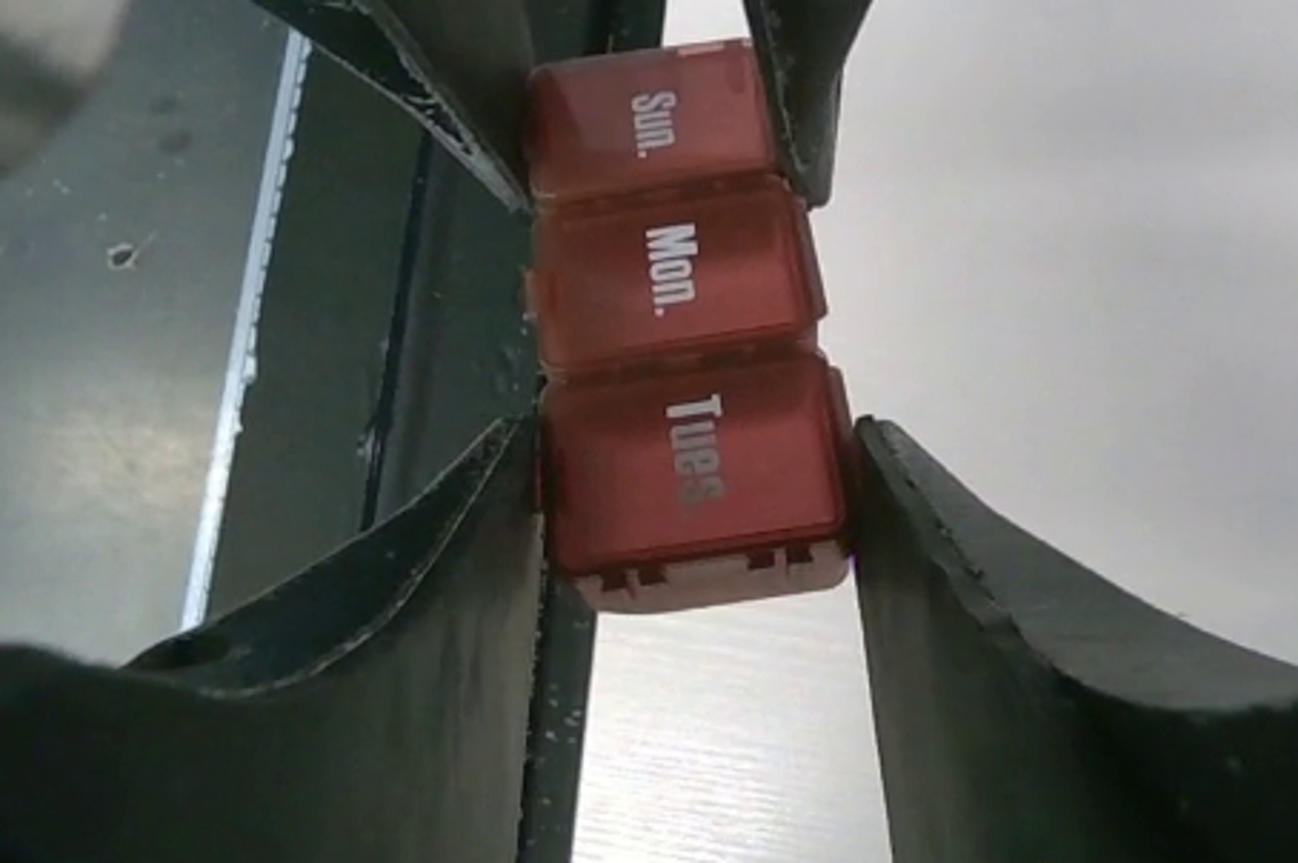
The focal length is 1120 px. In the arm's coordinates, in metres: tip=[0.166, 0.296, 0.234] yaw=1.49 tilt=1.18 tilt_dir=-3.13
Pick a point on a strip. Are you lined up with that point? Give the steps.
Strip: pixel (676, 327)
Spot straight below the gripper: (701, 444)
Gap right in the image ≈ -0.003 m
Gap up in the image ≈ 0.017 m
Image right, in the arm's axes = (cos(yaw), sin(yaw)) = (cos(1.49), sin(1.49)) = (0.081, 0.997)
Image up, in the arm's axes = (-sin(yaw), cos(yaw)) = (-0.997, 0.081)
Move = gap right × image right + gap up × image up = -0.003 × (0.081, 0.997) + 0.017 × (-0.997, 0.081) = (-0.017, -0.002) m
Target = tip + move = (0.166, 0.296) + (-0.017, -0.002) = (0.149, 0.294) m
Length of the move = √((-0.017)² + (-0.002)²) = 0.017 m
Lined up (within 0.02 m)? 0.017 < 0.02, so yes
